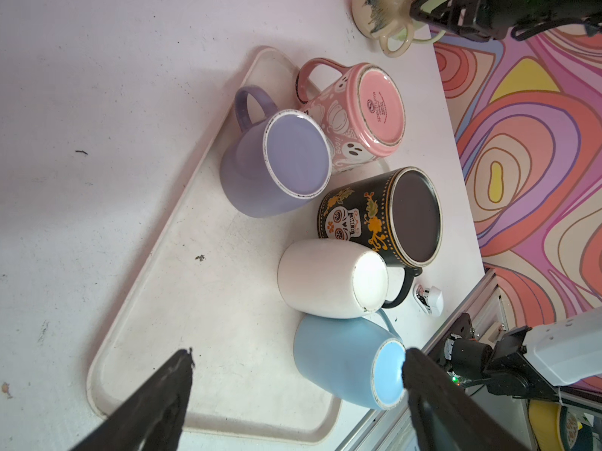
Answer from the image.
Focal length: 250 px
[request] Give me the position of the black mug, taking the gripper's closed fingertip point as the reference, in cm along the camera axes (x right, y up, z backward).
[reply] (8.4, 6.0, -15.6)
